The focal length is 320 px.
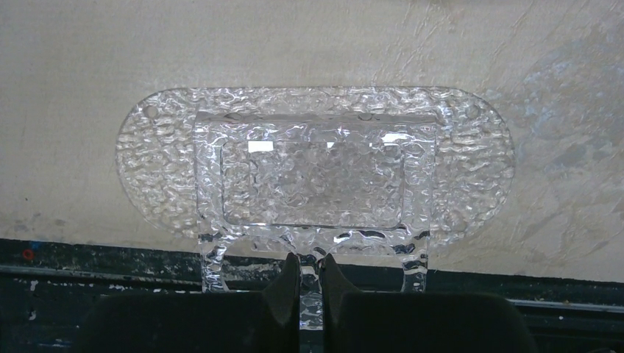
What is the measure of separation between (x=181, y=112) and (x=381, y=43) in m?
0.15

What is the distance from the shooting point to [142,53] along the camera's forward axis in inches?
8.87

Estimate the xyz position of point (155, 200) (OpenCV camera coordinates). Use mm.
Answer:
(-128, 16, 252)

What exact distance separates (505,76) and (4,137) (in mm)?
375

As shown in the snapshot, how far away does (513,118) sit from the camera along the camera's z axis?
8.66 inches

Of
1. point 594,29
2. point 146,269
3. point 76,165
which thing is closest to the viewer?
point 594,29

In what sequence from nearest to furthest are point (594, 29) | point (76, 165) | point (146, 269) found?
point (594, 29)
point (76, 165)
point (146, 269)

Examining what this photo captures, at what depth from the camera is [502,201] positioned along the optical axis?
0.768 feet

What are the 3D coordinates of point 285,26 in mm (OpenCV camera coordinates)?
(-21, -105, 215)

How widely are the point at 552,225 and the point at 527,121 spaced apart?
82mm

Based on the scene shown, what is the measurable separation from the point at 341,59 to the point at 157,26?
130 mm

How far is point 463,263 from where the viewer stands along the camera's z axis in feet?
0.82

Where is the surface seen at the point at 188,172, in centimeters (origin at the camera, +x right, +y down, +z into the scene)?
(-9.9, -0.6, 24.4)

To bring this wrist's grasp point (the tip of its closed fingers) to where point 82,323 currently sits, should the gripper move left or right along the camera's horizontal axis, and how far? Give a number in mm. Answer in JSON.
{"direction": "left", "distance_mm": 22}

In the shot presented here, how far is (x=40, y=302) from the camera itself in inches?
10.96

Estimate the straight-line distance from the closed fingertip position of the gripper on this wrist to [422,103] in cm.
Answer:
13.9

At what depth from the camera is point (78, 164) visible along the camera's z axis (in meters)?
0.25

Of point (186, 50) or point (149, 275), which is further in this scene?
point (149, 275)

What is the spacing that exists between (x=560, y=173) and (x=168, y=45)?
0.963 ft

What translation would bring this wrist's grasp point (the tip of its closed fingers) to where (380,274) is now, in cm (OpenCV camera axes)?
(5.3, 3.9, 10.9)

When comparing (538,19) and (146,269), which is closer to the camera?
(538,19)

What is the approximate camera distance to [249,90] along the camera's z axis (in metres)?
0.23

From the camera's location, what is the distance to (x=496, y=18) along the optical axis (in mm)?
206

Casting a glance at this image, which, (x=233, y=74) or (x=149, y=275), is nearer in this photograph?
(x=233, y=74)

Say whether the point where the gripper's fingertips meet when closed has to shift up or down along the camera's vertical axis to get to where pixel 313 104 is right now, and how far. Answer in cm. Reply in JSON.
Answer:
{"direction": "up", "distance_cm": 9.0}

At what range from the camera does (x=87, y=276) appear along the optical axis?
0.28 m

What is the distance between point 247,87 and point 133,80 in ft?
0.28
